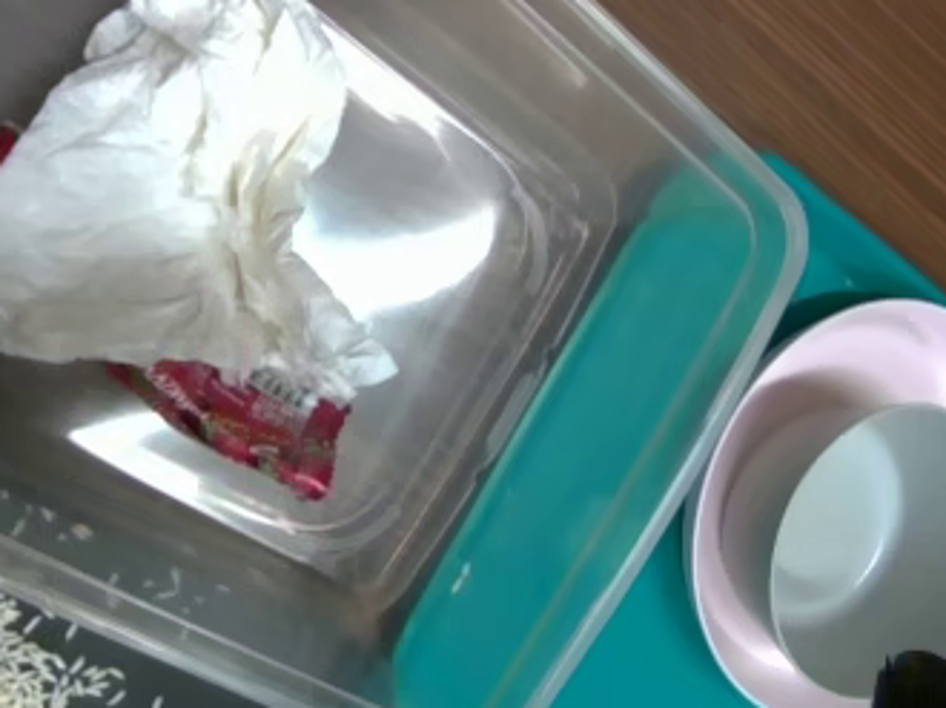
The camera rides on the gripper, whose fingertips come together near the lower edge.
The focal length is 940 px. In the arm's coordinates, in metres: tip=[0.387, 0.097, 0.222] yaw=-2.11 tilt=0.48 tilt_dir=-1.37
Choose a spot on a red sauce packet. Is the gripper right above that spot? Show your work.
Red sauce packet: at (270, 425)
Spot straight below the gripper: (194, 386)
Offset right in the image: about 0.023 m
Offset up in the image: about -0.013 m
Image right, in the arm's axes = (cos(yaw), sin(yaw)) = (cos(-2.11), sin(-2.11)) = (-0.513, -0.858)
Image up, in the arm's axes = (-sin(yaw), cos(yaw)) = (0.858, -0.513)
Move = offset right * image right + offset up * image up = 0.023 * (-0.513, -0.858) + (-0.013) * (0.858, -0.513) = (-0.023, -0.013) m
Target = tip + move = (0.387, 0.097) + (-0.023, -0.013) = (0.364, 0.084) m
Length of the move = sqrt((-0.023)^2 + (-0.013)^2) = 0.026 m
Lined up (within 0.02 m)? 0.026 >= 0.02, so no
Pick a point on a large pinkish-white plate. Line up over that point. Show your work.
Large pinkish-white plate: at (895, 354)
Spot straight below the gripper: (194, 386)
Offset right in the image: about 0.295 m
Offset up in the image: about -0.005 m (measured parallel to the ground, though from here the point appears above the landing spot)
Image right, in the arm's axes = (cos(yaw), sin(yaw)) = (cos(-2.11), sin(-2.11)) = (-0.513, -0.858)
Image up, in the arm's axes = (-sin(yaw), cos(yaw)) = (0.858, -0.513)
Move = offset right * image right + offset up * image up = 0.295 * (-0.513, -0.858) + (-0.005) * (0.858, -0.513) = (-0.156, -0.251) m
Target = tip + move = (0.387, 0.097) + (-0.156, -0.251) = (0.231, -0.154) m
Length of the move = sqrt((-0.156)^2 + (-0.251)^2) = 0.296 m
Already lined up (within 0.02 m)? 0.296 >= 0.02, so no
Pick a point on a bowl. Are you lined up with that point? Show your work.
Bowl: at (890, 551)
Spot straight below the gripper: (194, 386)
Offset right in the image: about 0.302 m
Offset up in the image: about -0.093 m
Image right, in the arm's axes = (cos(yaw), sin(yaw)) = (cos(-2.11), sin(-2.11)) = (-0.513, -0.858)
Image up, in the arm's axes = (-sin(yaw), cos(yaw)) = (0.858, -0.513)
Move = offset right * image right + offset up * image up = 0.302 * (-0.513, -0.858) + (-0.093) * (0.858, -0.513) = (-0.235, -0.211) m
Target = tip + move = (0.387, 0.097) + (-0.235, -0.211) = (0.152, -0.114) m
Length of the move = sqrt((-0.235)^2 + (-0.211)^2) = 0.316 m
Lined up (within 0.02 m)? 0.316 >= 0.02, so no
